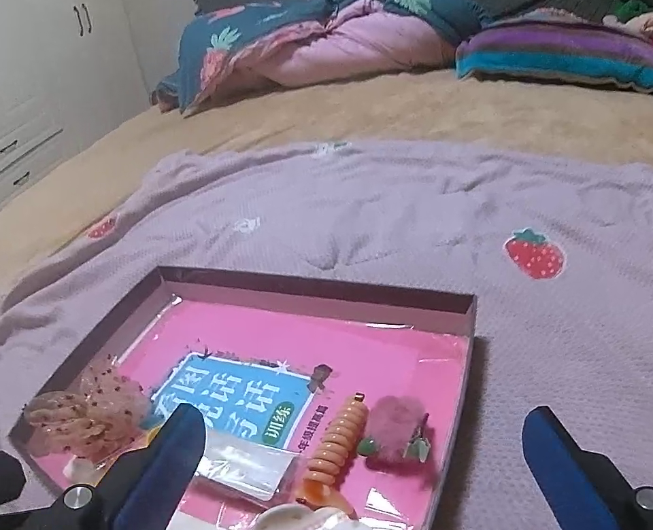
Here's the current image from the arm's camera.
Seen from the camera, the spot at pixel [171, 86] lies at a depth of 142 centimetres.
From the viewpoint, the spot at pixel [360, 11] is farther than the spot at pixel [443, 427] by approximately 91 centimetres.
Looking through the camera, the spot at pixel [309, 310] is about 34 centimetres away.
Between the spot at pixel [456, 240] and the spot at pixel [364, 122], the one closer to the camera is the spot at pixel [456, 240].
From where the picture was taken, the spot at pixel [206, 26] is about 122 centimetres away.
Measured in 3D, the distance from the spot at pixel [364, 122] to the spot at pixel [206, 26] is 87 centimetres.
